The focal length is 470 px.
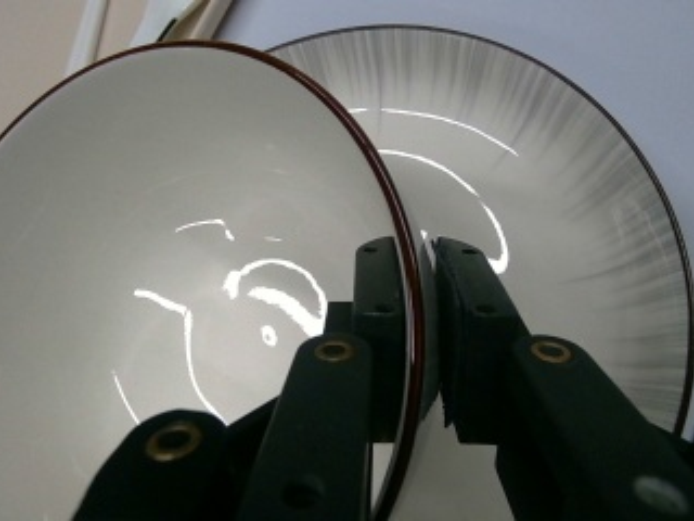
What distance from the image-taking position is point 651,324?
0.110 m

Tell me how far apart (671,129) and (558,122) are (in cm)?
5.1

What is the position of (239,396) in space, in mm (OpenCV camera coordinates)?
(-37, 48, 168)

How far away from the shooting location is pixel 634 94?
0.161 meters

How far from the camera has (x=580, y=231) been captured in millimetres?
133

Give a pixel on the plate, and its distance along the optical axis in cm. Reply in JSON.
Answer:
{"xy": [586, 196], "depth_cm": 13.1}

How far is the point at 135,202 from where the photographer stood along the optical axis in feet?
0.546

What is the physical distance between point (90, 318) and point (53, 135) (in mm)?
67

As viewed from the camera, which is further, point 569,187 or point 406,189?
point 406,189

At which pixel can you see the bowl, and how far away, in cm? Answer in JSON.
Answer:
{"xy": [165, 270], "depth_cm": 17.8}

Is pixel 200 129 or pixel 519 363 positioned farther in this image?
pixel 200 129

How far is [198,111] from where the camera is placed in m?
0.132

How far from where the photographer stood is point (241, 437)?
0.211 ft

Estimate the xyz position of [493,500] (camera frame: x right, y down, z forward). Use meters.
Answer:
(0.042, 0.068, 0.132)

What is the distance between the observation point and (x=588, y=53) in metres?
0.171

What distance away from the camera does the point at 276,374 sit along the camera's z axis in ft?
0.546

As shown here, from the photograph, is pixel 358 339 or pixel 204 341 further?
pixel 204 341

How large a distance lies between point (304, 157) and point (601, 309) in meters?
0.092

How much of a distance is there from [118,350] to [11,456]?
0.043 m
